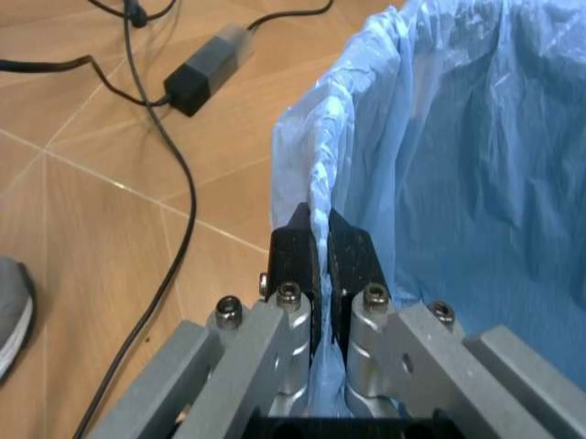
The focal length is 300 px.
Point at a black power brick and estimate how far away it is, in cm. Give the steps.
Location: (209, 69)
Edges: (171, 106), (245, 28)
Size in the image = √((245 - 171)² + (106 - 28)²) = 108 px
Real size ≈ 18.5 cm
Distance from the camera = focal length × real size / size in the image = 300 × 18.5 / 108 = 51.4 cm
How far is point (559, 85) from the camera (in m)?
0.15
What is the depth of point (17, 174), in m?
0.41
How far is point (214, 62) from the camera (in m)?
0.49
